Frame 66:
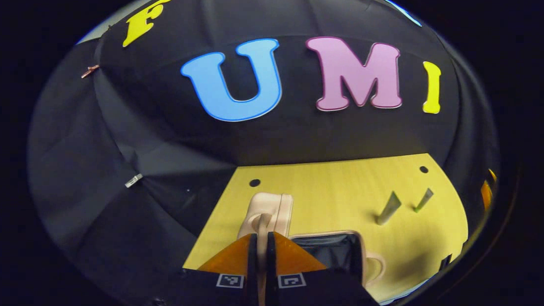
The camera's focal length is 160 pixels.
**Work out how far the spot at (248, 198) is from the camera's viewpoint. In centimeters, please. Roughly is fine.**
About 62 centimetres.

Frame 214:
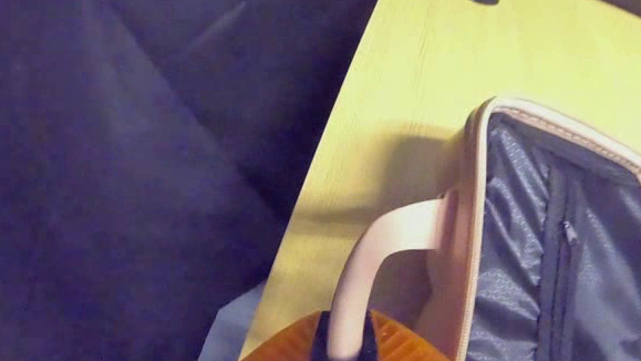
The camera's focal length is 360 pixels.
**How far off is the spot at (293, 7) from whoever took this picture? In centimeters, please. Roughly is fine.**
About 51 centimetres.

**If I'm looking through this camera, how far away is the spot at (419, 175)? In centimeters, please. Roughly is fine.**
About 31 centimetres.

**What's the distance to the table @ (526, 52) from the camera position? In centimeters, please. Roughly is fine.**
About 37 centimetres.

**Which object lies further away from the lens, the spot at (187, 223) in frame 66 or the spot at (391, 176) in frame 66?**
The spot at (187, 223) in frame 66.

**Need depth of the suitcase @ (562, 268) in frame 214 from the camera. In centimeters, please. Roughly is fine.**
About 21 centimetres.

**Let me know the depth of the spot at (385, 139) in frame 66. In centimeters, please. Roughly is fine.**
About 58 centimetres.

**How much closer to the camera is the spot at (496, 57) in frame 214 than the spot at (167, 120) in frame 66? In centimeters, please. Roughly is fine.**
20 centimetres.

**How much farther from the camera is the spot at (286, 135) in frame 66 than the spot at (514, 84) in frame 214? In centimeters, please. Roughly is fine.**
27 centimetres.

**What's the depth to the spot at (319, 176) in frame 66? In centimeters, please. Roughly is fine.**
About 66 centimetres.

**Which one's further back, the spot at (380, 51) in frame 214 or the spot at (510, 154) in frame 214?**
The spot at (380, 51) in frame 214.

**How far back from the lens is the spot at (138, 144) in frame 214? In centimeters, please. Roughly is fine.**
About 42 centimetres.

